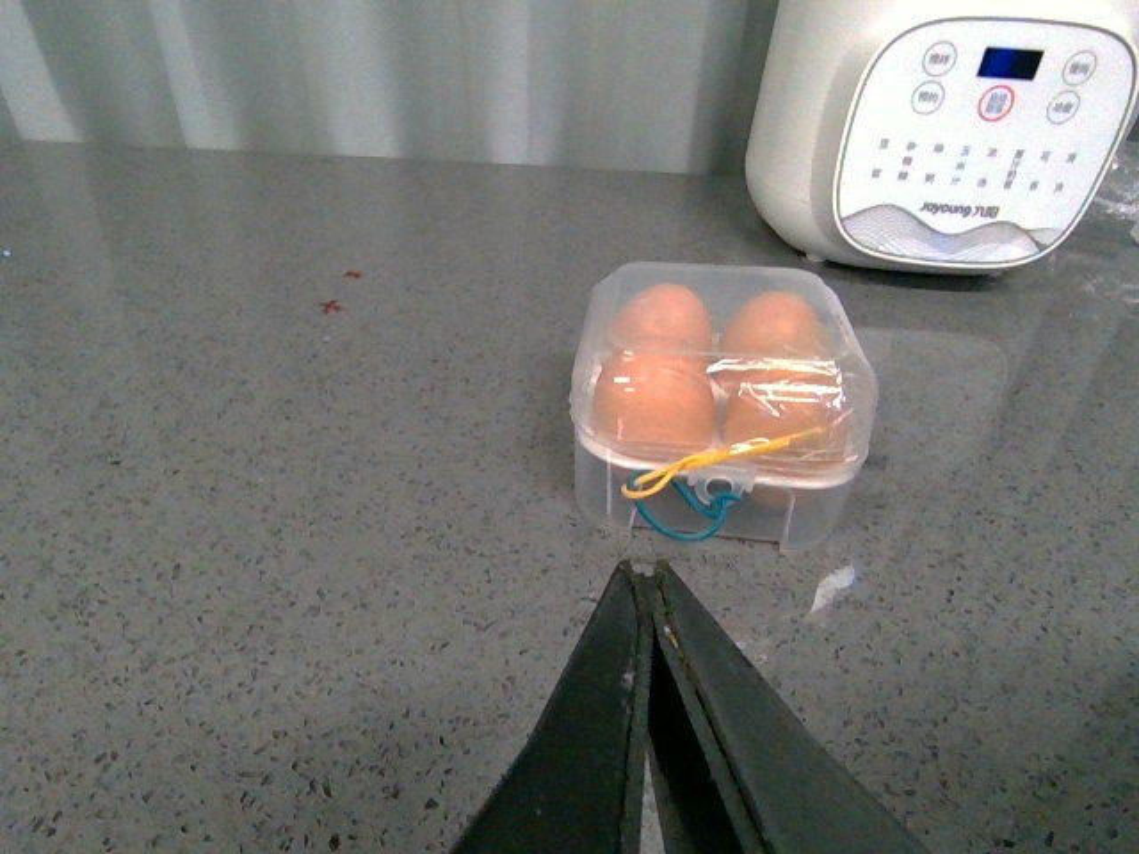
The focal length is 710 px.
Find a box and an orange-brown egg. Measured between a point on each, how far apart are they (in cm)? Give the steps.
Box: at (725, 372), depth: about 23.7 cm
Orange-brown egg: at (654, 404), depth: about 22.5 cm
Difference across the image: about 2.8 cm
Depth difference = 23.7 - 22.5 = 1.2 cm
Distance = sqrt(difference across the image^2 + depth difference^2) = sqrt(2.8^2 + 1.2^2) = 3.0 cm
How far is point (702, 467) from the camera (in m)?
0.22
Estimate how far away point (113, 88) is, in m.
0.63
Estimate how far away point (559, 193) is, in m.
0.60
